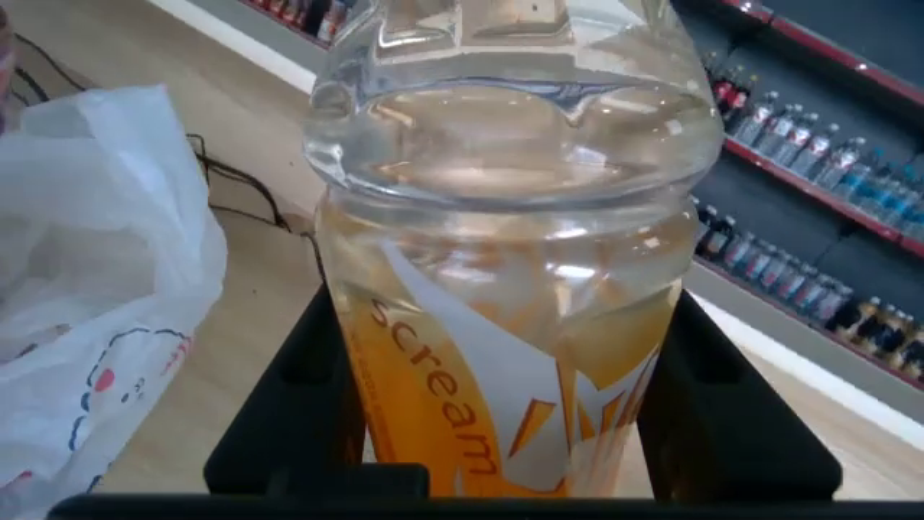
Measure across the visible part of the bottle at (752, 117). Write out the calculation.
Actual span ≈ 17.6 cm
Edges: (738, 140), (771, 91)
Span in the image = √((771 - 738)² + (140 - 91)²) = 59 px
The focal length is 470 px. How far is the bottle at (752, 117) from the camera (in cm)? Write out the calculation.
Distance = focal length × actual span / span in the image = 470 × 17.6 / 59 = 140.2 cm
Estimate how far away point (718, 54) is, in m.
1.56
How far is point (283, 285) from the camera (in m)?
0.42
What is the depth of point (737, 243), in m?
1.56
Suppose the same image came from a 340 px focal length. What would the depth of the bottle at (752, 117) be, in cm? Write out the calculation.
Distance = focal length × actual span / span in the image = 340 × 17.6 / 59 = 101.4 cm
